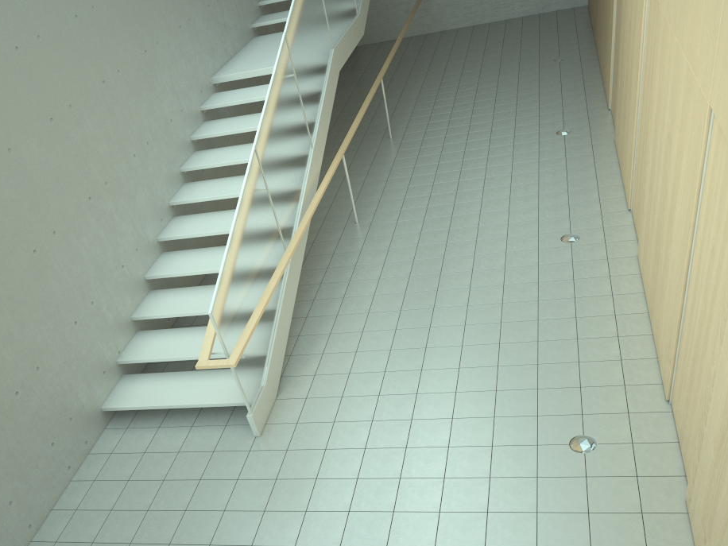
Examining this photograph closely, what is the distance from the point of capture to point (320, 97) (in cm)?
806

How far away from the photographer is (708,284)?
12.6ft

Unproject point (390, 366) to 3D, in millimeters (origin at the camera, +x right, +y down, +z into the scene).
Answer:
(232, 804, 5925)

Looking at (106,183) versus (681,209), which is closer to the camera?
(681,209)

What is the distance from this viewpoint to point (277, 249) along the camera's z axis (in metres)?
6.34

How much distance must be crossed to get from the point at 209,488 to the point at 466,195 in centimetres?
507

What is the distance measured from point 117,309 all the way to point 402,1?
36.9ft

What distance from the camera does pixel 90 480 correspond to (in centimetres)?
536

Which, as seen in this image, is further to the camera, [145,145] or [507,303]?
[145,145]

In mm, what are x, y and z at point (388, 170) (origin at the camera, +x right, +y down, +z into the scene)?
(329, -1308, 9877)

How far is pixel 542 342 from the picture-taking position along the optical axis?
19.0ft

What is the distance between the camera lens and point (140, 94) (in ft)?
24.5

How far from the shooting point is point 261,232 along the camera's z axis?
6033 millimetres

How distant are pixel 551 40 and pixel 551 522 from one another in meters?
11.1

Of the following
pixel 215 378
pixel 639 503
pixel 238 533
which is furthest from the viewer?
pixel 215 378

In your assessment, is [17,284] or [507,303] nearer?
[17,284]

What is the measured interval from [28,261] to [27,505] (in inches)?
73.7

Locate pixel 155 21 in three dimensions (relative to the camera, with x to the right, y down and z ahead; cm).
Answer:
(-214, -247, 797)

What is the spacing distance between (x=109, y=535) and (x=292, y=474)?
1.44m

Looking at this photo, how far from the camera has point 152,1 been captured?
26.2ft

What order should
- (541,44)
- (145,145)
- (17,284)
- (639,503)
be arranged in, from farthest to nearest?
(541,44) > (145,145) > (17,284) > (639,503)

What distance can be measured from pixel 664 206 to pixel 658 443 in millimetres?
1766

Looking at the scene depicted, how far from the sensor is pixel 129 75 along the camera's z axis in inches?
288
